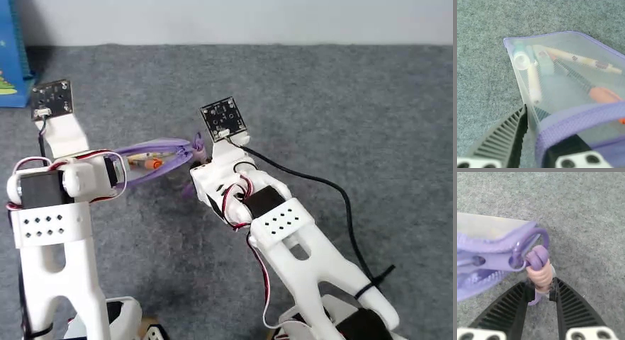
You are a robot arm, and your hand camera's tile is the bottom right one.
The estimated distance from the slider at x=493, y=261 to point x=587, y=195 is 245 millimetres.
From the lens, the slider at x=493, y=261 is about 82 millimetres away.
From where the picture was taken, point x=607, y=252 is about 228 millimetres away.
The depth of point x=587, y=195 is 274 millimetres.
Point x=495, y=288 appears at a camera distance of 227 millimetres.
